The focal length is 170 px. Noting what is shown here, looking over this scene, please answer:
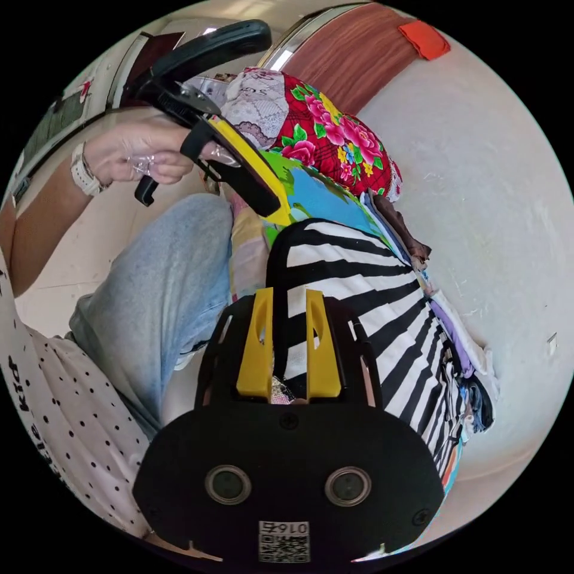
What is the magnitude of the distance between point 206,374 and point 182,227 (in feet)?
0.993

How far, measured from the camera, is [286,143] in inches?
16.82

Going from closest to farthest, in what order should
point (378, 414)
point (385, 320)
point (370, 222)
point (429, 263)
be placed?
1. point (378, 414)
2. point (385, 320)
3. point (370, 222)
4. point (429, 263)

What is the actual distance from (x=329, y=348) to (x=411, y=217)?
4.161 ft

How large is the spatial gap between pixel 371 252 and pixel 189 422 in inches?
20.36

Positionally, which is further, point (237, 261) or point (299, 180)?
point (299, 180)

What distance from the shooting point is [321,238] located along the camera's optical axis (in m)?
0.333

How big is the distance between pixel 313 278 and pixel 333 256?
9.4 cm

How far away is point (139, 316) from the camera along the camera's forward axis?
204 millimetres

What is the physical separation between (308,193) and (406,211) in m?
0.934

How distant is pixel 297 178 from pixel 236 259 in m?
0.335

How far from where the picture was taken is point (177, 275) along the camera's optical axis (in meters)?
0.261

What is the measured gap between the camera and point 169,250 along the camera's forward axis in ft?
0.807

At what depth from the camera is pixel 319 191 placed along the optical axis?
0.477 m

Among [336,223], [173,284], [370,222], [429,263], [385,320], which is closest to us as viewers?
[173,284]

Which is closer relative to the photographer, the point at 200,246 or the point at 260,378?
the point at 260,378

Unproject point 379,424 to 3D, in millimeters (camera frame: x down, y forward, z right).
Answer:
(45, 41, 31)

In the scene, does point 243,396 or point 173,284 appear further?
point 173,284

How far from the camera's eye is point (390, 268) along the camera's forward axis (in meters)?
0.489

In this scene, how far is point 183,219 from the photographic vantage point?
26.9cm

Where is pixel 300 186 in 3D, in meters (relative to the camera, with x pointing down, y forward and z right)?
(-0.295, 0.421, 0.035)

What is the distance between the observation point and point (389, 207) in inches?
28.12

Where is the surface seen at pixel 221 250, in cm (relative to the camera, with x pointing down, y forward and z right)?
(-8.7, 33.0, -14.0)
